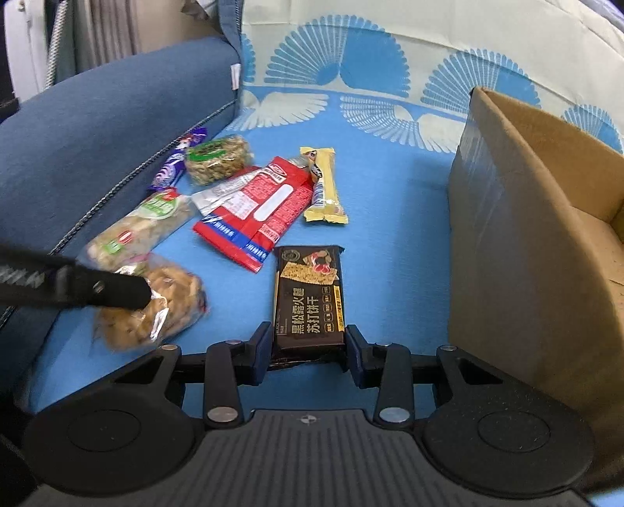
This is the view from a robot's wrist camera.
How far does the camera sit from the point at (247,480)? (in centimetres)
3.8 centimetres

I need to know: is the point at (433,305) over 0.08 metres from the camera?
Yes

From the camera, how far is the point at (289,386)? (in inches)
6.5 inches

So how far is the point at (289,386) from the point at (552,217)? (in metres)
0.162 metres

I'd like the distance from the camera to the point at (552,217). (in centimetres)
8.1 centimetres

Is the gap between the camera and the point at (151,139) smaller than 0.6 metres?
Yes

